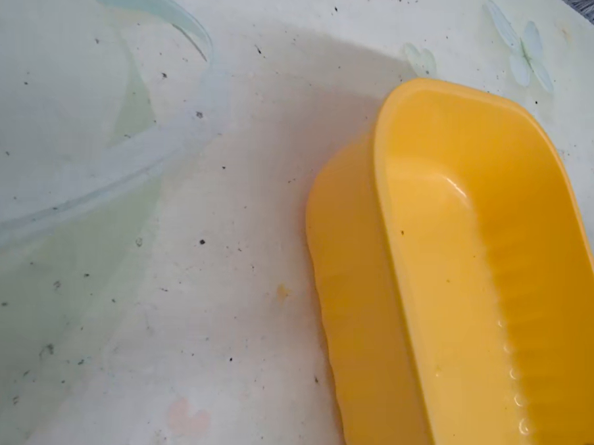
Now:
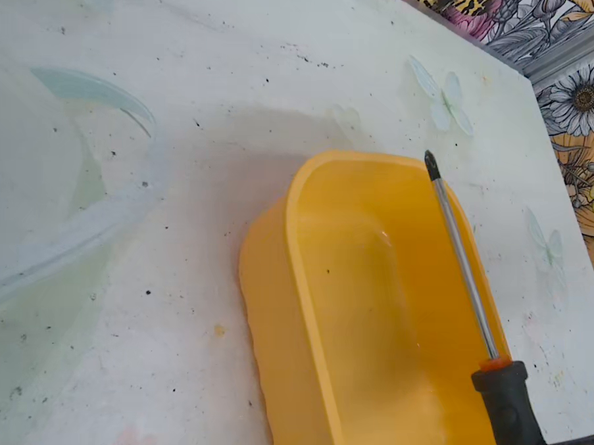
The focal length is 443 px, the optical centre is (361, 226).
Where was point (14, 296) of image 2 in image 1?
[46, 234]
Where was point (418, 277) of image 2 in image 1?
[501, 246]
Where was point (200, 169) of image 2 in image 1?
[262, 103]
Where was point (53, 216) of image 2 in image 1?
[94, 142]
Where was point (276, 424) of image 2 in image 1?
[348, 407]
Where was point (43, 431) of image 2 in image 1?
[79, 400]
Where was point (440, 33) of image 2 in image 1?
out of view
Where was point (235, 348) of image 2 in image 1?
[300, 314]
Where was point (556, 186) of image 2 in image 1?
out of view
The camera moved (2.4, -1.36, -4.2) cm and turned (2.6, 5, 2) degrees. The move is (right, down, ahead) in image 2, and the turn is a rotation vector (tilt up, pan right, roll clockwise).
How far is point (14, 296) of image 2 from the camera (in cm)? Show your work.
Match in image 1: (46, 234)
Lens distortion: small
Corrected for the turn = (46, 234) rotated by (-2.6, -5, -2) degrees = (-16, 268)
Disparity in x = -16 − 14 = -30 px
Pixels from centre = -16 − 361 = -377 px
Depth = (focal length × move right − pixels from centre × move ahead) / disparity = (443 × 2.4 − (-377) × (-4.2)) / (-30) = (1063.2 − 1583.4) / (-30) = -520.2 / (-30) = 17.3 cm
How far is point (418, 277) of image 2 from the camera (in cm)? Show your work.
Match in image 1: (501, 246)
Lens distortion: small
Corrected for the turn = (501, 246) rotated by (-2.6, -5, -2) degrees = (461, 261)
Disparity in x = 461 − 418 = 43 px
Pixels from centre = 461 − 361 = 100 px
Depth = (focal length × move right − pixels from centre × move ahead) / disparity = (443 × 2.4 − 100 × (-4.2)) / 43 = (1063.2 − (-420)) / 43 = 1483.2 / 43 = 34.5 cm
